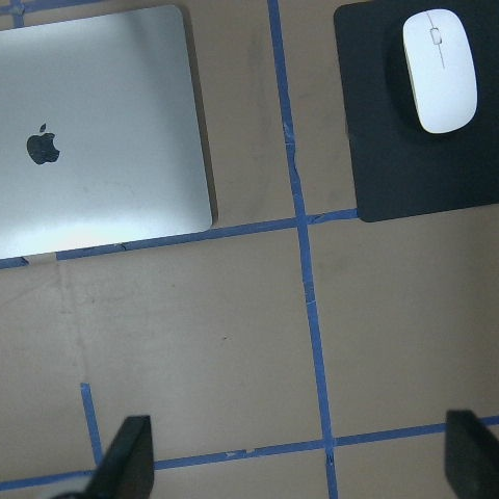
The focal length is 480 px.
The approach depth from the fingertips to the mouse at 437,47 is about 30.9cm.
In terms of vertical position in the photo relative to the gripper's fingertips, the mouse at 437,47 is further up.
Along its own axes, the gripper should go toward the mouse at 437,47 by 15.0cm right and 21.1cm up.
